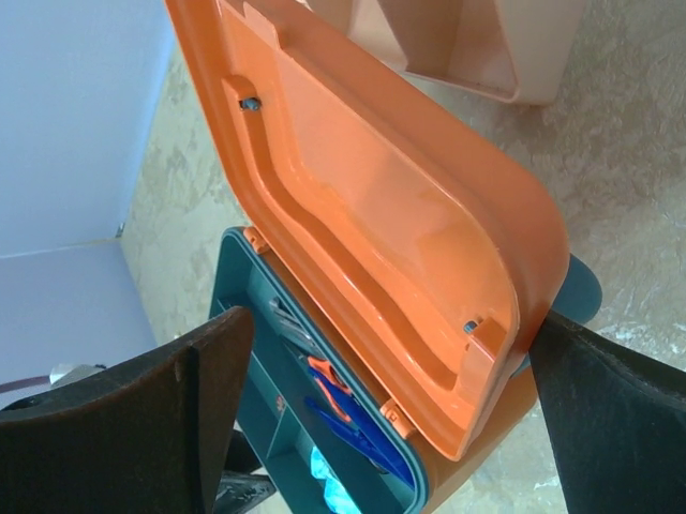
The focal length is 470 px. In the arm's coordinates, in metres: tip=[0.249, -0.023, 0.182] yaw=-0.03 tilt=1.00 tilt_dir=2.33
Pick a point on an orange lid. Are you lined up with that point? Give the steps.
Orange lid: pixel (405, 220)
Going straight down, the gripper lands at: (615, 239)
Error right in the image: about -0.021 m
Error up in the image: about 0.024 m
Image right, in the arm's axes = (cos(yaw), sin(yaw)) = (cos(-0.03), sin(-0.03)) = (1.000, -0.030)
Image up, in the arm's axes = (-sin(yaw), cos(yaw)) = (0.030, 1.000)
Move = error right * image right + error up * image up = -0.021 * (1.000, -0.030) + 0.024 * (0.030, 1.000) = (-0.020, 0.025) m
New position = tip + move = (0.249, -0.023) + (-0.020, 0.025) = (0.229, 0.002) m
Length of the move = sqrt((-0.020)^2 + 0.025^2) = 0.032 m
Lined up (within 0.02 m)? 0.032 >= 0.02, so no
